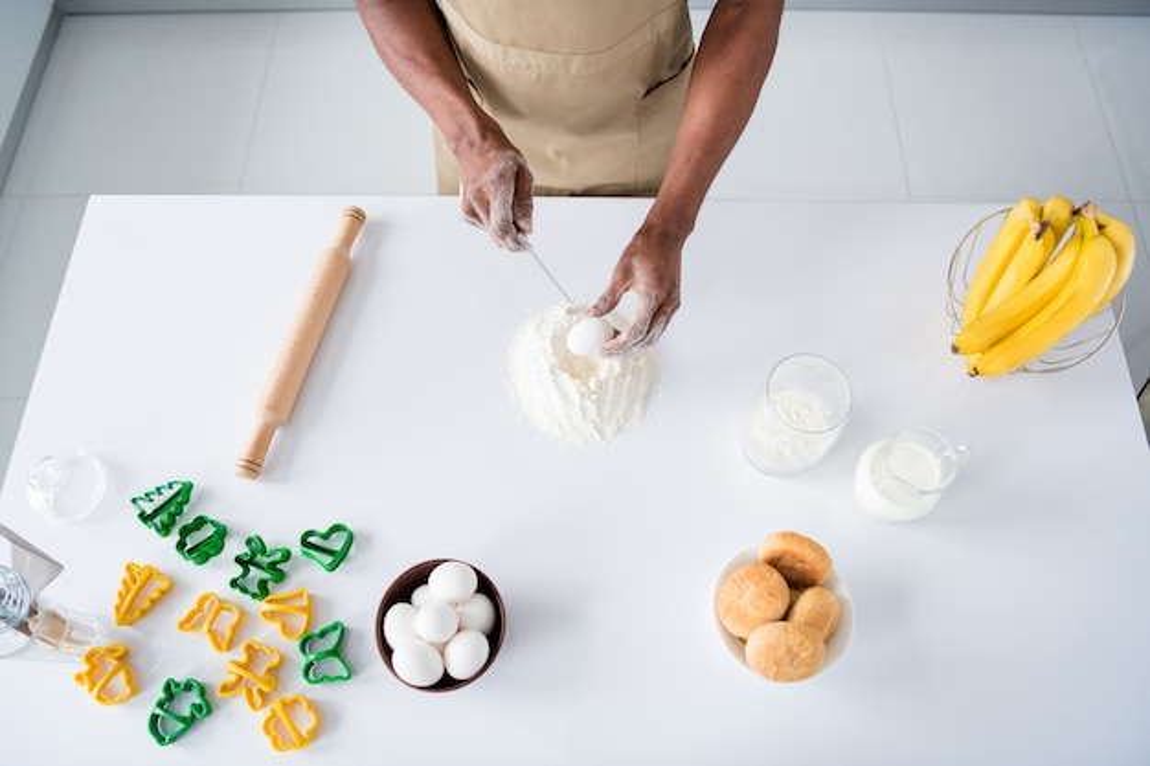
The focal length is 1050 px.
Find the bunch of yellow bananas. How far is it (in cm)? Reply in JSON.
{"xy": [1040, 281], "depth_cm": 119.5}
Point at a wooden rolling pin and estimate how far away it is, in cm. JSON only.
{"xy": [300, 344], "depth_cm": 130.8}
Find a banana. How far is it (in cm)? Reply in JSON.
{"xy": [1059, 305], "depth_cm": 119.9}
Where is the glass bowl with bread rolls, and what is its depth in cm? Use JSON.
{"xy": [783, 608], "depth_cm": 112.6}
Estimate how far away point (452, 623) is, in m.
1.141
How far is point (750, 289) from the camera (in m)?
1.365
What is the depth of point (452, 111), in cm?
128.8
